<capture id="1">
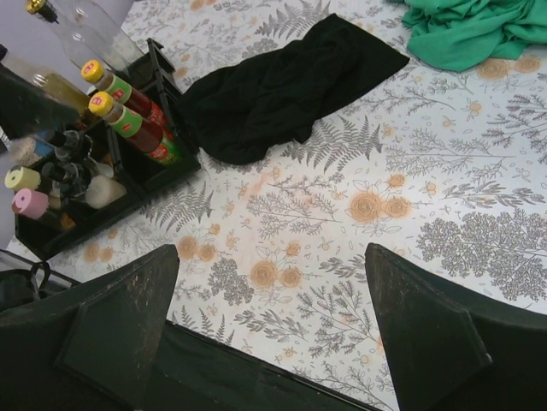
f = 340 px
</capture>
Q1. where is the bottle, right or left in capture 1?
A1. Left

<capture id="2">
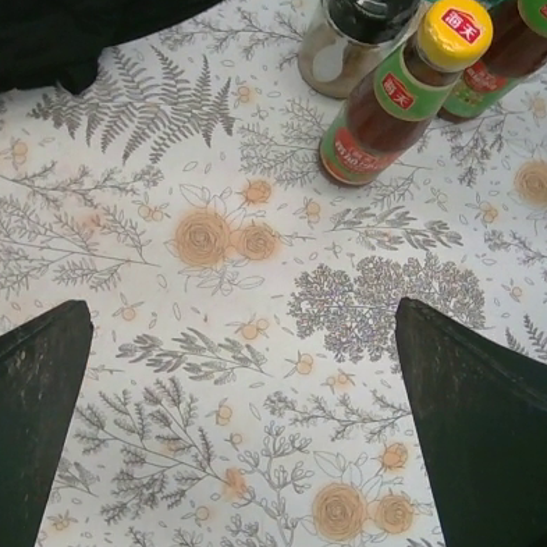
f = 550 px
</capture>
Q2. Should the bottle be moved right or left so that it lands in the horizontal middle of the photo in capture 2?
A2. Left

